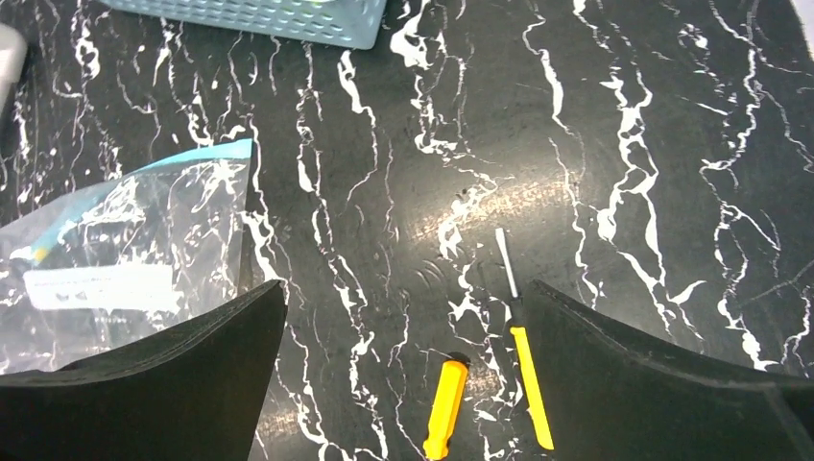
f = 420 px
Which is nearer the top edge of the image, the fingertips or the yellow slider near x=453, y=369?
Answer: The fingertips are nearer the top of the image than the yellow slider near x=453, y=369.
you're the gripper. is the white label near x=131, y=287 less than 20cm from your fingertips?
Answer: No
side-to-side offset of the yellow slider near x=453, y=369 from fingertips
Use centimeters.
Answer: Estimate: 3.4cm right.
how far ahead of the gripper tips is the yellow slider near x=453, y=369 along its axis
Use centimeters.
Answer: Looks like 3.1cm.
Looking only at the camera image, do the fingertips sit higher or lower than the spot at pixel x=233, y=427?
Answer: The fingertips are higher in the camera image.
